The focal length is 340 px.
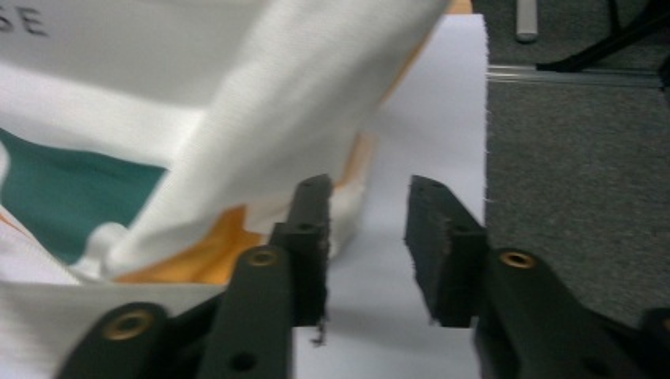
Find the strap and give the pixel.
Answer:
(261,135)

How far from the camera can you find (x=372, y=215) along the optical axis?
23.8 cm

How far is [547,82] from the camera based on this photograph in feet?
3.757

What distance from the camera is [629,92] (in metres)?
1.076

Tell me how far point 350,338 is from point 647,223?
100.0 cm

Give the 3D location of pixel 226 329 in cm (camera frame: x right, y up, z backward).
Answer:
(-1.7, -2.2, -5.3)

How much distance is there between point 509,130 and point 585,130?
212mm

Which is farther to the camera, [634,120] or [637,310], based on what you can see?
[634,120]

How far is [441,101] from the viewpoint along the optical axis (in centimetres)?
28.9

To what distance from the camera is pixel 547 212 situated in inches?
34.97

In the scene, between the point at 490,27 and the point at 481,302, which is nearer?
the point at 481,302

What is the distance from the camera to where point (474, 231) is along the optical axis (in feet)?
0.241

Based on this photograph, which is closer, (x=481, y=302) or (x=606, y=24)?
(x=481, y=302)

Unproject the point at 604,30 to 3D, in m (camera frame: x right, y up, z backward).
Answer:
(0.989, 0.581, -1.249)

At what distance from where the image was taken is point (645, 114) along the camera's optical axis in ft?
3.351

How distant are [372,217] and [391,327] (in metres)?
0.073

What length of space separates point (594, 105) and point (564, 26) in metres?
0.430

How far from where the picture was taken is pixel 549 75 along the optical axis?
116.3 centimetres
